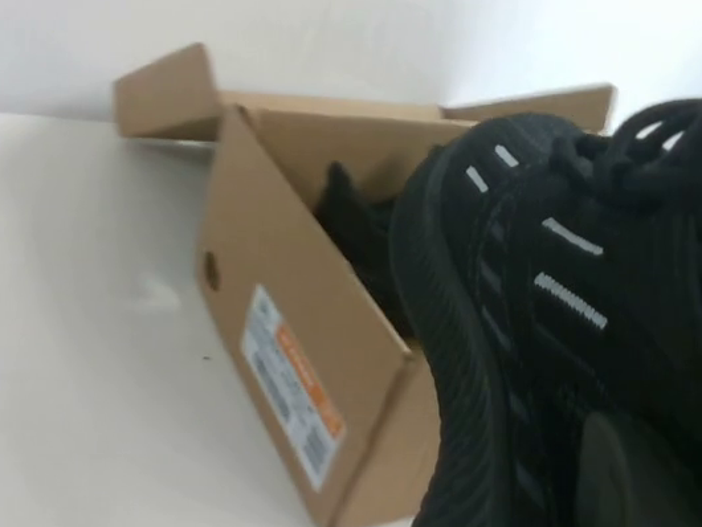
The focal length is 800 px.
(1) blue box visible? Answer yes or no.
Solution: No
(2) Point to an open box.
Solution: <286, 326>
(3) How far away does the label sit from the point where this was shot? No need to be exact. Tell me briefly.
Solution: Roughly 41 centimetres.
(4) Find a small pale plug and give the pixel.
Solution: I can't answer that: there isn't a small pale plug in the photo.
(5) Tell me the distance from the viewpoint to the spot at <141, 32>. No need to be exact. Answer in a sentence.
Solution: It's about 64 centimetres away.
